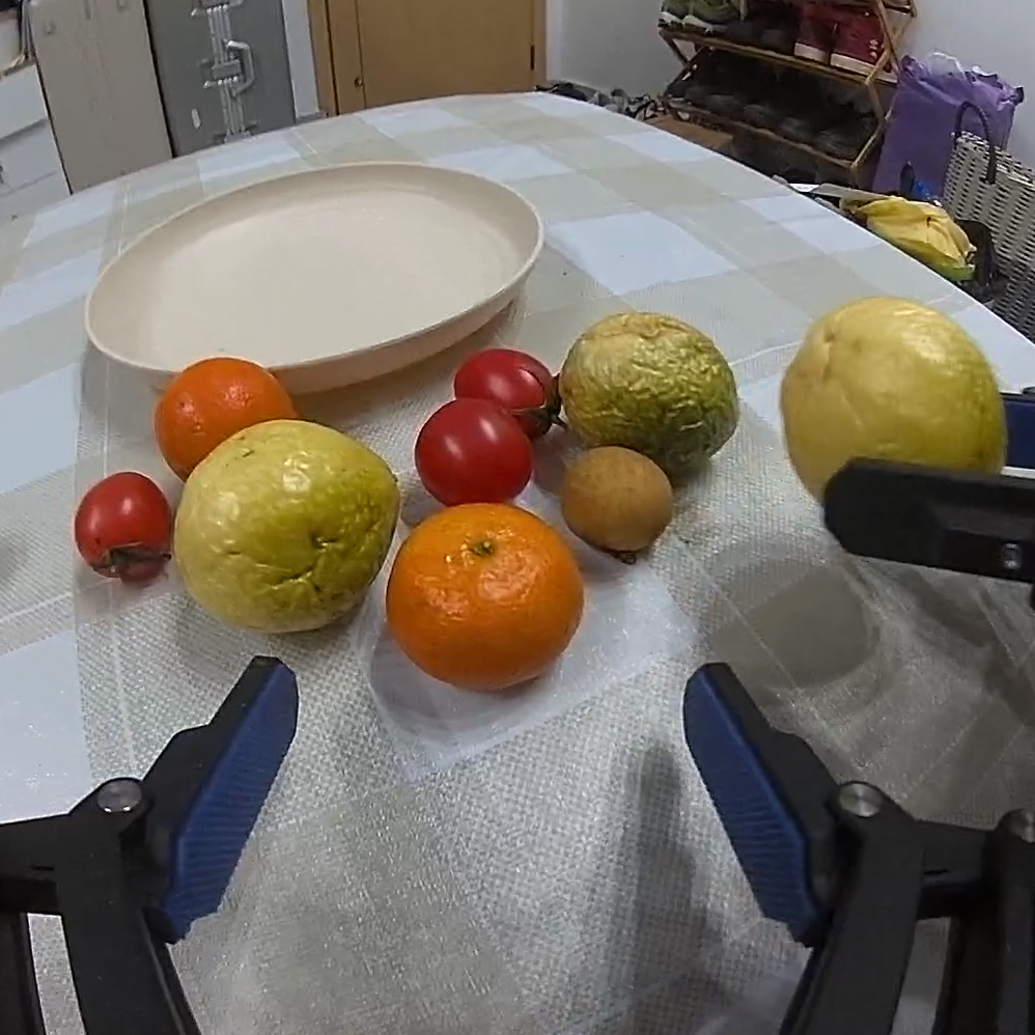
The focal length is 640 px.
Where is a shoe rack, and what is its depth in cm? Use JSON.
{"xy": [785, 4], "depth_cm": 129.5}
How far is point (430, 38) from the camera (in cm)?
255.9
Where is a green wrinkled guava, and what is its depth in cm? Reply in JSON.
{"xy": [650, 393], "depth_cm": 18.4}
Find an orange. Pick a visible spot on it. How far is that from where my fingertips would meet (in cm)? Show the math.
Where the fingertips would meet: pixel (486, 664), depth ≈ 13.1 cm
Orange: pixel (486, 595), depth ≈ 14.2 cm
Ahead = object depth - fingertip depth = 14.2 - 13.1 = 1.1 cm
Right of the fingertips ≈ 0.0 cm
Down from the fingertips ≈ -1.3 cm
Distance = sqrt(ahead^2 + right^2 + down^2) = sqrt(1.1^2 + 0.0^2 + (-1.3)^2) = 1.7 cm
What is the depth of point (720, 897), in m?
0.122
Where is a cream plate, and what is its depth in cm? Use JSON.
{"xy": [318, 274], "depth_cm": 31.3}
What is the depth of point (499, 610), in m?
0.141
